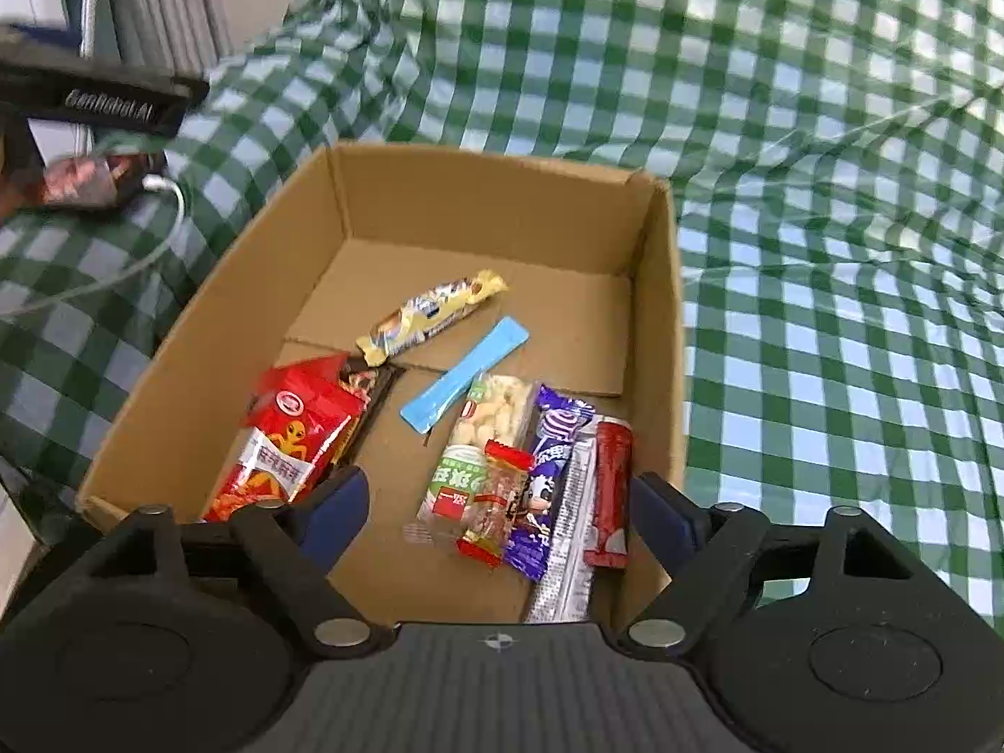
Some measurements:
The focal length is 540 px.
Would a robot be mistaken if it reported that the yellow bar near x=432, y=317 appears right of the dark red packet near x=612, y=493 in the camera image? yes
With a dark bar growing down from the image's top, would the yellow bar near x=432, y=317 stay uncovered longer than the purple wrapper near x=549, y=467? no
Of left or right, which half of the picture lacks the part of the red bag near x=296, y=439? right
